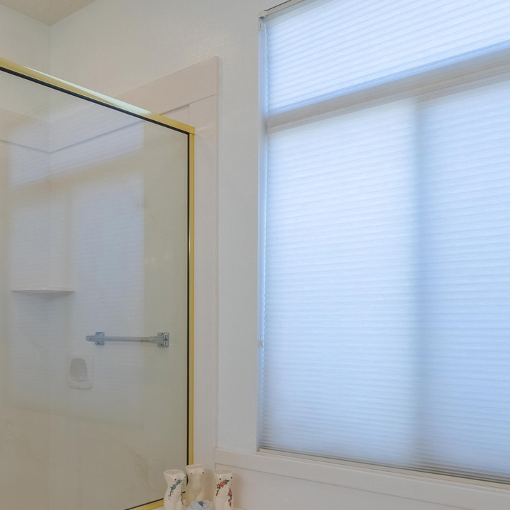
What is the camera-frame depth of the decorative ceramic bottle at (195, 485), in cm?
219.9
